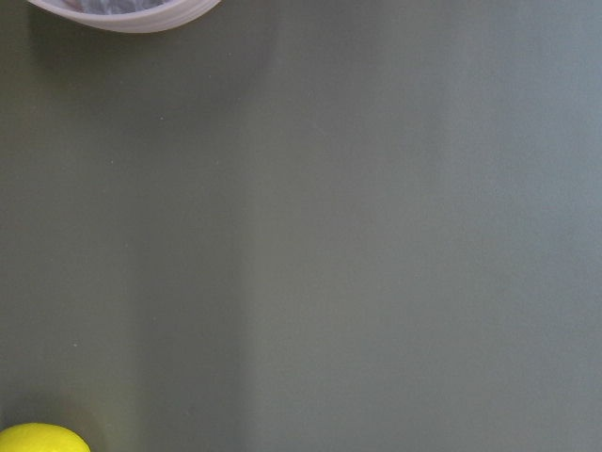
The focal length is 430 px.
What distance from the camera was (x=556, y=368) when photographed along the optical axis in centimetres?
36.3

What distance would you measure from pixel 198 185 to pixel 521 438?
344 millimetres

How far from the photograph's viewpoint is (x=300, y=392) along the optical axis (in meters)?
0.366

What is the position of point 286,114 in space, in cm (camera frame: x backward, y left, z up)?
(-35.4, 1.3, 9.0)

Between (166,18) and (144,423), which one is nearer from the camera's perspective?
(166,18)

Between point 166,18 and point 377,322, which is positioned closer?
point 166,18

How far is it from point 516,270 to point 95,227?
0.350 m

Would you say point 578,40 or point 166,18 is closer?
point 166,18

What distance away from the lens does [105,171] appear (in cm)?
35.7

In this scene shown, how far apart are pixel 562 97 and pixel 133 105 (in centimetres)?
34.8

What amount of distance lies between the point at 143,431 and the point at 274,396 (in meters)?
0.115

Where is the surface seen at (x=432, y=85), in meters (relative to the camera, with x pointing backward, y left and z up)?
(-0.352, -0.105, 0.113)

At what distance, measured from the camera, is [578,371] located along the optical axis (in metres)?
0.363

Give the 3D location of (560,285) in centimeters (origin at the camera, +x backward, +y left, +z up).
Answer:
(-35.9, -21.3, -5.1)

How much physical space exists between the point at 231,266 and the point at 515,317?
0.240 m

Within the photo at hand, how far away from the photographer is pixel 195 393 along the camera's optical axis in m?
0.366

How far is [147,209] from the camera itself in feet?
1.176

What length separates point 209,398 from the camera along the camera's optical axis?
1.202ft

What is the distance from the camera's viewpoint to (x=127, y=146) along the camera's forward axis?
1.168ft

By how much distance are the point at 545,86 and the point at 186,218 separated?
0.311 m

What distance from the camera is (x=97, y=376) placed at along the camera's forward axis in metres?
0.366
